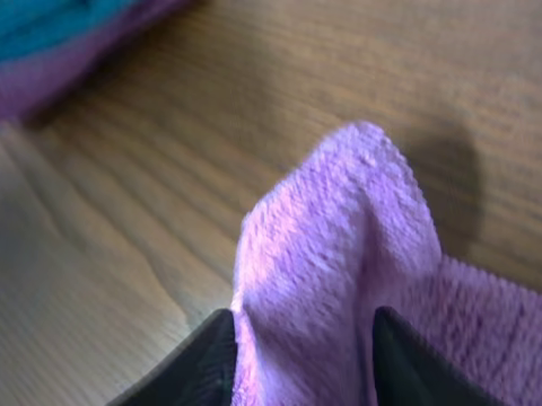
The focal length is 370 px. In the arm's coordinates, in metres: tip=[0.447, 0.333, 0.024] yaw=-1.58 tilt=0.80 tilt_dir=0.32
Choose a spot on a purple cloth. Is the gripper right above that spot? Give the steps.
Purple cloth: pixel (341, 257)
Going straight down, the gripper lands at: (299, 335)
Offset right in the image ≈ 0.012 m
Offset up in the image ≈ 0.019 m
Image right, in the arm's axes = (cos(yaw), sin(yaw)) = (cos(-1.58), sin(-1.58)) = (-0.009, -1.000)
Image up, in the arm's axes = (-sin(yaw), cos(yaw)) = (1.000, -0.009)
Move = offset right · image right + offset up · image up = 0.012 · (-0.009, -1.000) + 0.019 · (1.000, -0.009) = (0.019, -0.012) m
New position = tip + move = (0.447, 0.333) + (0.019, -0.012) = (0.466, 0.321) m
Length of the move = √(0.019² + (-0.012)²) = 0.022 m
Lined up (within 0.02 m)? 0.022 ≥ 0.02, so no
